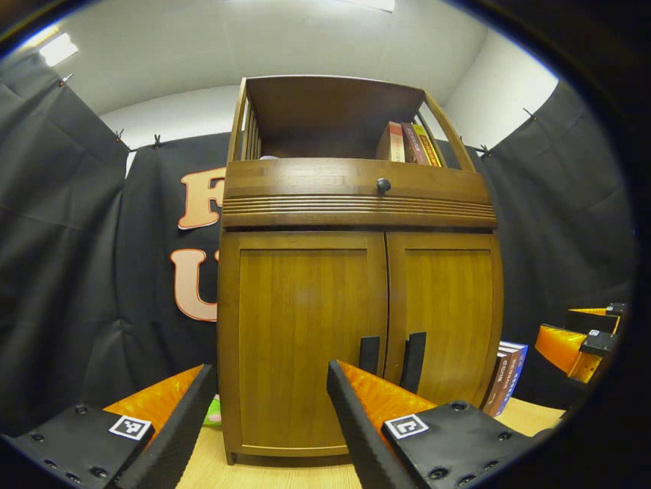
does the cabinet located at column 361, row 283 exceed 0.6 meters in distance from the camera No.
Of the spot at column 327, row 89 and the spot at column 119, row 228, which has the smaller depth? The spot at column 327, row 89.
The spot at column 371, row 362 closer than the spot at column 447, row 288? Yes.
Which one is more distant from the lens: the spot at column 223, row 147 or the spot at column 132, row 107? The spot at column 132, row 107.
Estimate the camera's range to the spot at column 317, row 246. 0.401 meters.
How far is the spot at column 132, row 107 to the cabinet located at column 361, row 283? 2.915 meters.
